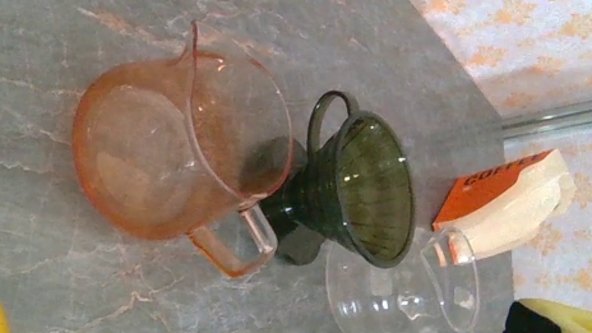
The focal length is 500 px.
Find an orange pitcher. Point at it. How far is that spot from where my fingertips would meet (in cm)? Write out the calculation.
Where the fingertips would meet: at (254, 326), depth ≈ 9.4 cm
Orange pitcher: at (175, 135), depth ≈ 32.3 cm
Ahead = object depth − fingertip depth = 32.3 − 9.4 = 22.9 cm
Right of the fingertips ≈ -4.8 cm
Down from the fingertips ≈ -3.8 cm
Straight-line distance = √(ahead² + right² + down²) = √(22.9² + (-4.8)² + (-3.8)²) = 23.7 cm
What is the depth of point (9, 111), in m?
0.249
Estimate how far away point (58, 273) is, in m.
0.251
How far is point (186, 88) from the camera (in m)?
0.220
